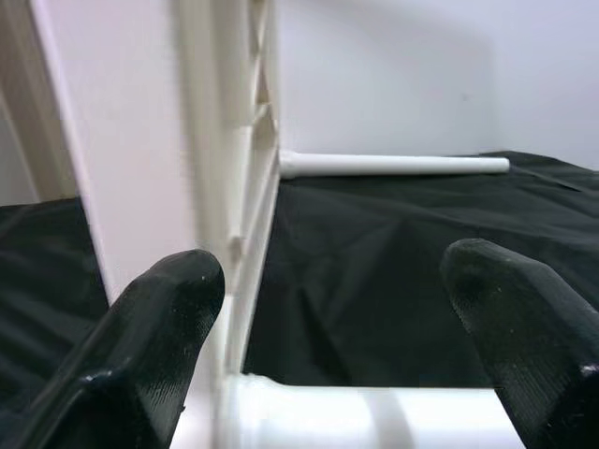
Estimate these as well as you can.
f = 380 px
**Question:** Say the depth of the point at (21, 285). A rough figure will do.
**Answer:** Approx. 31 centimetres

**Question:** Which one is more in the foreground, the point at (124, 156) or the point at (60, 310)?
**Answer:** The point at (124, 156)

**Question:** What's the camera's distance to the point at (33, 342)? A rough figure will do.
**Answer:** Approx. 25 centimetres

